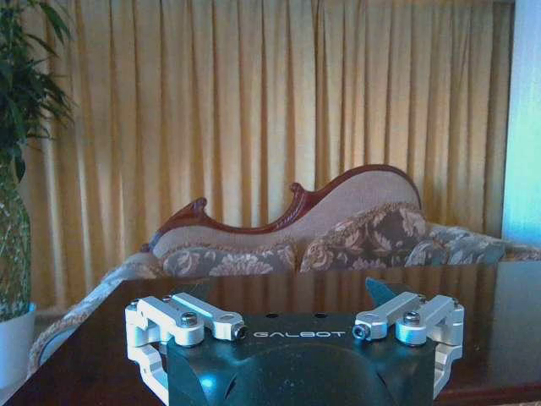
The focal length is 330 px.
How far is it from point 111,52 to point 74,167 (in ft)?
2.701

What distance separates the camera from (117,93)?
2.276 metres

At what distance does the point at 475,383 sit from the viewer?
0.396 meters

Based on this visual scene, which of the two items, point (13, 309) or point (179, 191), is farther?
point (179, 191)

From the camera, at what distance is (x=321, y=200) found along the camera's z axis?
202.7 cm

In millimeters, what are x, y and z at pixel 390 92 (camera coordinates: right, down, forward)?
(922, -895, 2587)

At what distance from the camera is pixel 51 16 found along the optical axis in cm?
178.0

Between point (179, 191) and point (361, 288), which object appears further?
point (179, 191)

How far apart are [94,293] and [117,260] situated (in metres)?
1.208

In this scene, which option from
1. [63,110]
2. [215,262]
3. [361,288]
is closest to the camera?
[361,288]

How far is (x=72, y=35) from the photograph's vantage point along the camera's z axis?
7.133ft

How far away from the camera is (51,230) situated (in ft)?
7.504

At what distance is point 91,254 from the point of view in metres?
2.352

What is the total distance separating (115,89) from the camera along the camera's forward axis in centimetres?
227.1

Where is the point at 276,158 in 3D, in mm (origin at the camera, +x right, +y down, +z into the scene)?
(37, -362, 2478)

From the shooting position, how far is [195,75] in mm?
2340

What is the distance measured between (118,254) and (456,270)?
224.0cm

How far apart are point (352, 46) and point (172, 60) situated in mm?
1327

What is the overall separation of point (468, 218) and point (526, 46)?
1.303 meters

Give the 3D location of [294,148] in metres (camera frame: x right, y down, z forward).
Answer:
(0.170, -0.440, 2.492)

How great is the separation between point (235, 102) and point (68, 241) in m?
1.531

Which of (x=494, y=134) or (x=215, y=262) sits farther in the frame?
(x=494, y=134)

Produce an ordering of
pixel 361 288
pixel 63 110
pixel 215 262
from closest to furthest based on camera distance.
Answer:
1. pixel 361 288
2. pixel 215 262
3. pixel 63 110
